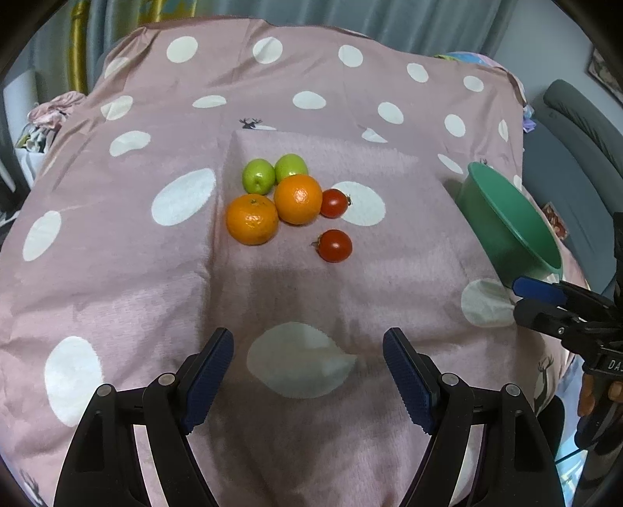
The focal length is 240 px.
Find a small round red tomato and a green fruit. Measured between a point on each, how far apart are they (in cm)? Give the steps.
Small round red tomato: pixel (336, 203), depth ≈ 22.6 cm
Green fruit: pixel (258, 175), depth ≈ 21.7 cm
Offset across the image ≈ 8.0 cm
Depth offset = 22.6 − 21.7 = 0.9 cm
Distance = √(offset across the image² + depth offset²) = √(8.0² + 0.9²) = 8.1 cm
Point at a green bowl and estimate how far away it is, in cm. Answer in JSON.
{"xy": [513, 234], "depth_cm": 18.6}
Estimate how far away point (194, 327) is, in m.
0.123
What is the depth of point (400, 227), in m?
0.248
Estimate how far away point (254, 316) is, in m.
0.164
